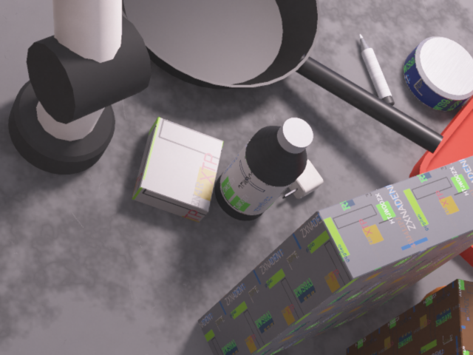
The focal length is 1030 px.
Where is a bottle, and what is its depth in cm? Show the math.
Pixel: (264, 169)
Edges: (244, 146), (287, 189)
Span in the image = √((287 − 244)² + (189 − 146)²) = 61 px
Physical span ≈ 5.7 cm
Distance from the camera = focal length × physical span / span in the image = 1030 × 5.7 / 61 = 96.2 cm
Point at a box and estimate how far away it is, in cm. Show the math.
Pixel: (178, 170)
Edges: (165, 210), (192, 129)
Span in the image = √((192 − 165)² + (210 − 129)²) = 85 px
Physical span ≈ 8.7 cm
Distance from the camera = focal length × physical span / span in the image = 1030 × 8.7 / 85 = 105.4 cm
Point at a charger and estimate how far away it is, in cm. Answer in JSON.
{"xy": [306, 182], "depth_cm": 105.9}
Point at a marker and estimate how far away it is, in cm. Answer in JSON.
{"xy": [375, 72], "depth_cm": 117.2}
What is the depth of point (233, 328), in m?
0.91
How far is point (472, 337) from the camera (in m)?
0.83
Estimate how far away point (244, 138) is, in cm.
107.9
